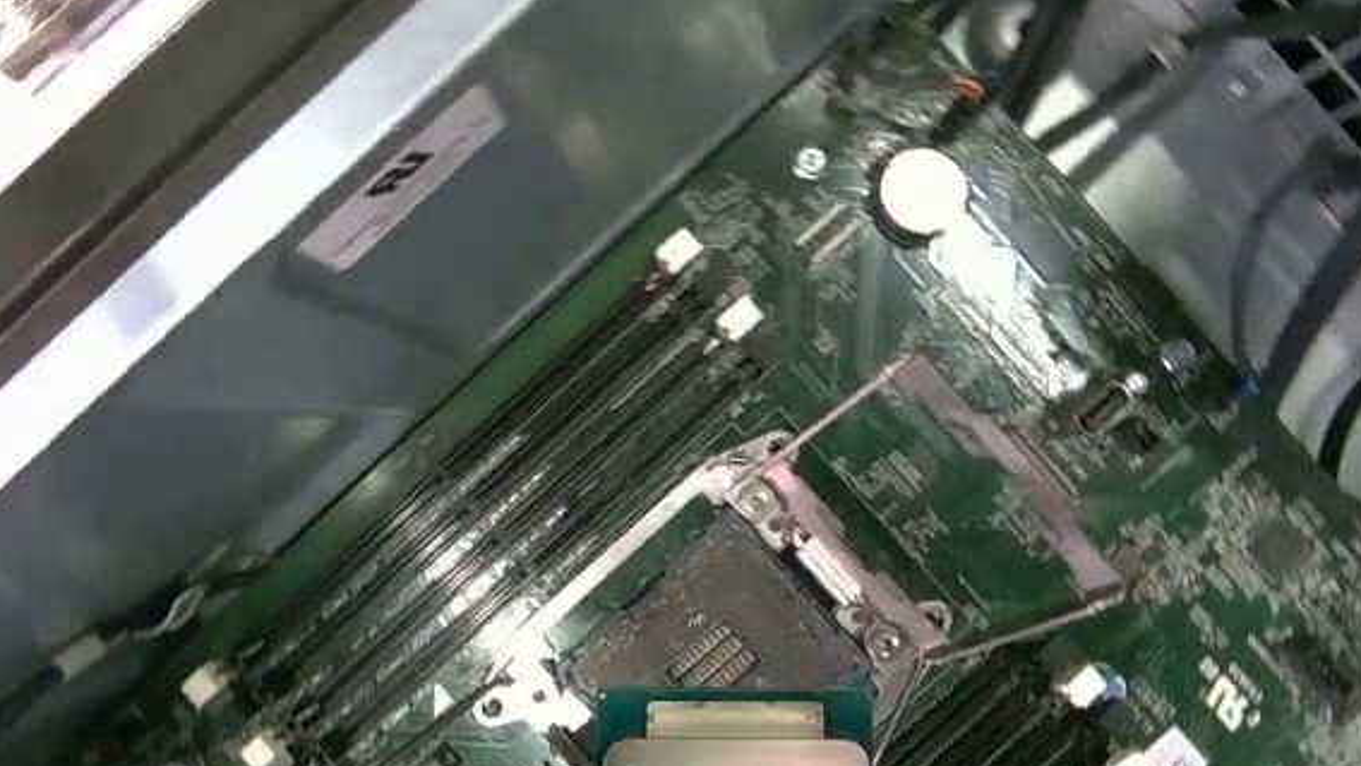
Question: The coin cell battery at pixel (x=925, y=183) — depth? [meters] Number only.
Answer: 0.226

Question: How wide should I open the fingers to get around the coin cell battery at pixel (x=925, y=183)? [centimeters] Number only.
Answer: 2.3

